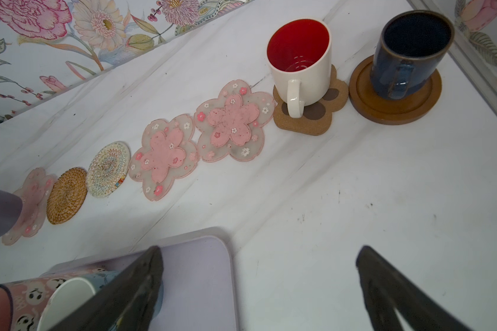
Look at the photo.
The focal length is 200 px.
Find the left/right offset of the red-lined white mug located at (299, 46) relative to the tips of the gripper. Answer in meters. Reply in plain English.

Around 0.066 m right.

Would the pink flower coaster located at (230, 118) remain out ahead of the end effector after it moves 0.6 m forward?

Nope

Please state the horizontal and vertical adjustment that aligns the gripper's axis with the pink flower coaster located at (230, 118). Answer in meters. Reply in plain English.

It's 0.044 m left and 0.031 m down.

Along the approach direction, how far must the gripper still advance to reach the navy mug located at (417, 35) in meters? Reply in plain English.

0.192 m or so.

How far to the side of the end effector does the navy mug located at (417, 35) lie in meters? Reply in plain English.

0.187 m right, approximately.

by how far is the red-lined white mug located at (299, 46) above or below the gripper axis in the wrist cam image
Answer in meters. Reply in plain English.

Nudge it 0.077 m up.

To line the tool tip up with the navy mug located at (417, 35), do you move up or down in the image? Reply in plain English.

Up, in its own frame.

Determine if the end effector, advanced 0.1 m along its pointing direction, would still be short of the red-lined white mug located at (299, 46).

Yep

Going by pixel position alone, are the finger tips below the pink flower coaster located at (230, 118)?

Yep.

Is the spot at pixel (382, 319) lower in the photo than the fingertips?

Yep.

